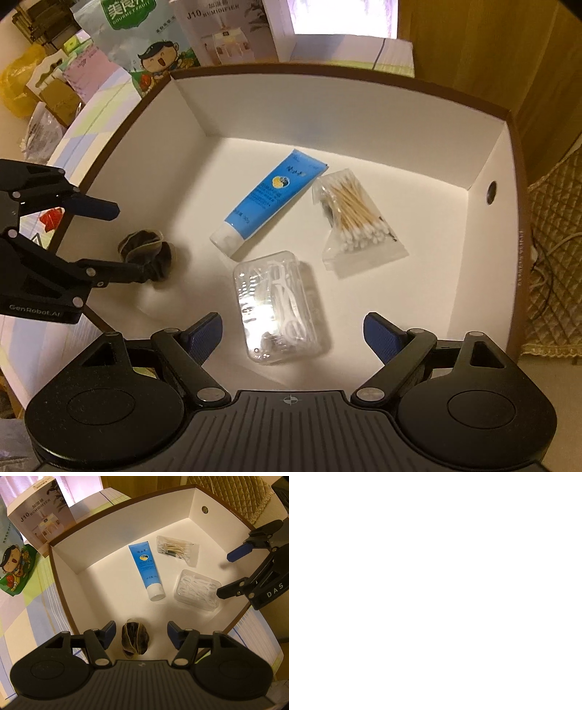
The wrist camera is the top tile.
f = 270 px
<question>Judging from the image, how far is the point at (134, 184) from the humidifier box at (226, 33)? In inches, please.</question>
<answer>~10.0 inches</answer>
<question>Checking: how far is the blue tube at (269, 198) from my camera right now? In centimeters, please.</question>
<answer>~25.7 centimeters</answer>
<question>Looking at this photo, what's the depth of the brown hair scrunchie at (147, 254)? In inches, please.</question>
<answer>~9.3 inches</answer>
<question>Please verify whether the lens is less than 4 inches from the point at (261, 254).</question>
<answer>no</answer>
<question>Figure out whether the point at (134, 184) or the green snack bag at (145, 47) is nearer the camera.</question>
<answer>the point at (134, 184)</answer>
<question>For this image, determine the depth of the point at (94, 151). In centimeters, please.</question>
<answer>~40.5 centimeters</answer>
